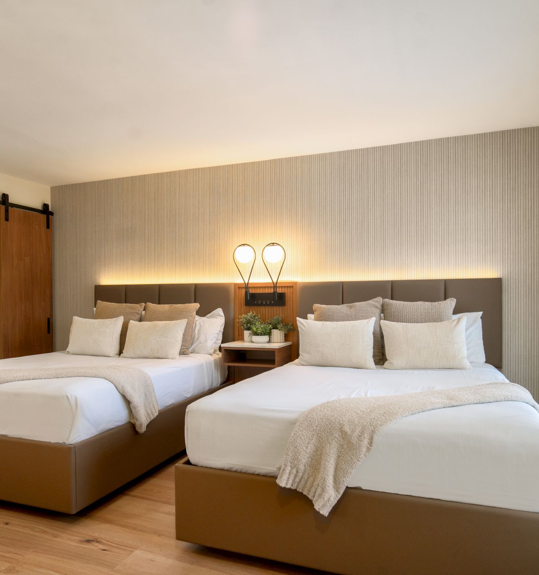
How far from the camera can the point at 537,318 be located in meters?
3.84

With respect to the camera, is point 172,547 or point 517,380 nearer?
point 172,547

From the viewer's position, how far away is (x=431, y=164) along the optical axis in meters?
4.16

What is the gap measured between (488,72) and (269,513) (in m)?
2.66

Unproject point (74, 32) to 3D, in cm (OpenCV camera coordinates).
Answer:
(-93, -122, 238)

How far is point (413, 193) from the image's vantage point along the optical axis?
4208mm

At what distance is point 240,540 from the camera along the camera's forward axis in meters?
2.06

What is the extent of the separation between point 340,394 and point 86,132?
2.77 metres

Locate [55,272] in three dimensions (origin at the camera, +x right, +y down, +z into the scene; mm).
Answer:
(-2407, -165, 5460)

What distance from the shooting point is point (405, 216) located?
13.9 feet

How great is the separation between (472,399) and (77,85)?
273cm

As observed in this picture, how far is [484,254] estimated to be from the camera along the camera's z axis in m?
4.00

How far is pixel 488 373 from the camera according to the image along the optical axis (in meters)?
3.06

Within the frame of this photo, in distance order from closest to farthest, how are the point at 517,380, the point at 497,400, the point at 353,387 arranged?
1. the point at 497,400
2. the point at 353,387
3. the point at 517,380

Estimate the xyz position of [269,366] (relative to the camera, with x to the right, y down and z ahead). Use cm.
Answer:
(0, 67, 415)

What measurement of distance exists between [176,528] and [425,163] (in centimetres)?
337

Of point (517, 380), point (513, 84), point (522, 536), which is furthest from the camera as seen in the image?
point (517, 380)

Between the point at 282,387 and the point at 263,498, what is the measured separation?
0.66 meters

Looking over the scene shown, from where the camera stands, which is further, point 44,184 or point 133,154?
point 44,184

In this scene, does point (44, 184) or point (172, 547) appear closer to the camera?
point (172, 547)

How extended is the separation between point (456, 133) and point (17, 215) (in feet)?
13.7

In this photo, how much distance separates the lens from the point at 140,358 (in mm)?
3867

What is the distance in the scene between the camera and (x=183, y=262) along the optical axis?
4.91 metres
